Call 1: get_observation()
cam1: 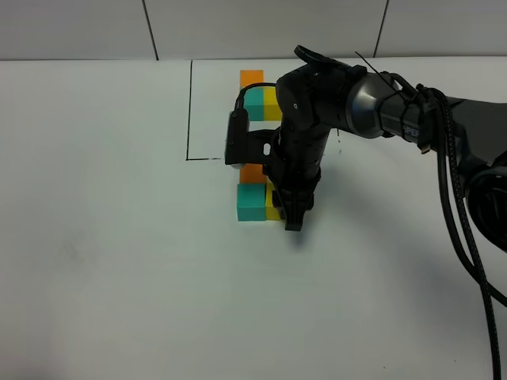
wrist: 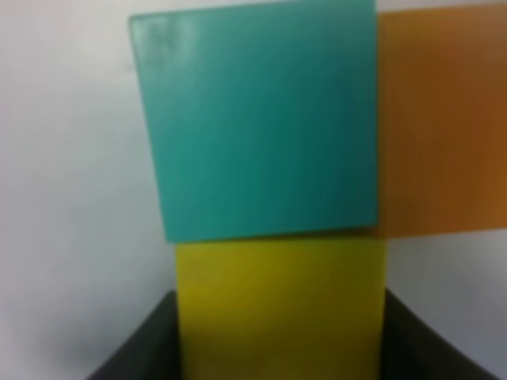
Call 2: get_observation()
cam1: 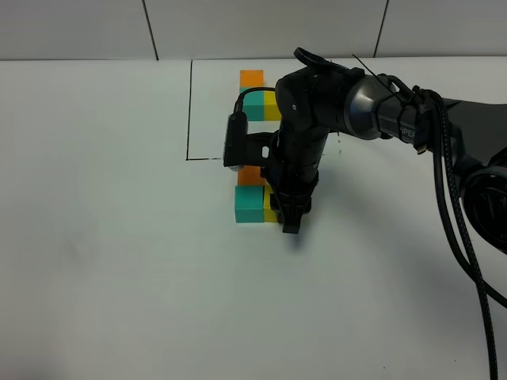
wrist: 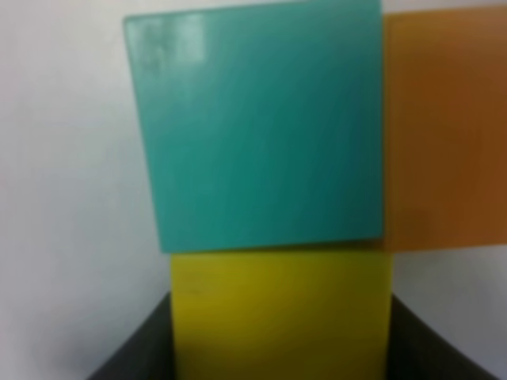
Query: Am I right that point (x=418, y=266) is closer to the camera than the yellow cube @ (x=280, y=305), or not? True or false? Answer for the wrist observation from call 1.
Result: false
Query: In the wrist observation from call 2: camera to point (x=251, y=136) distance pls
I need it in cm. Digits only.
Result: 8.4
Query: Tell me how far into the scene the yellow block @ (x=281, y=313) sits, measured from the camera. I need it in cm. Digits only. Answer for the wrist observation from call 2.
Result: 9.5
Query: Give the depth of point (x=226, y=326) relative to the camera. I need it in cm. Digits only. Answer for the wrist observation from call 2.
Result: 9.6
